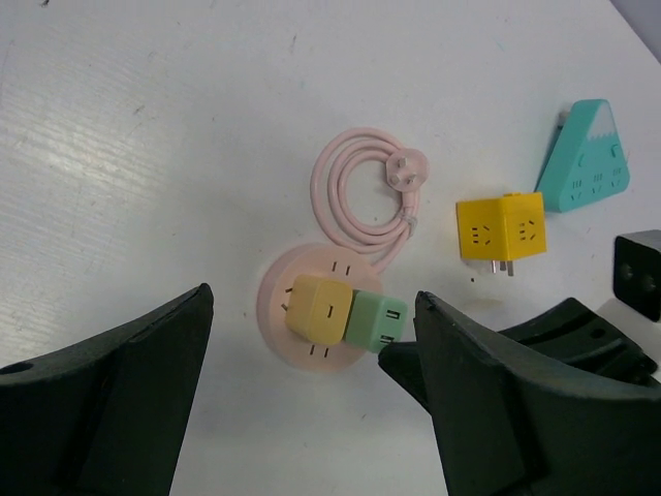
In this image, the depth of the surface at [558, 41] is roughly 18.8 inches.
In terms of distance to the camera, between the surface at [546, 87] and the surface at [218, 413] the larger belongs to the surface at [546, 87].
Judging by eye, the surface at [379, 136] is 14.3 inches from the camera.
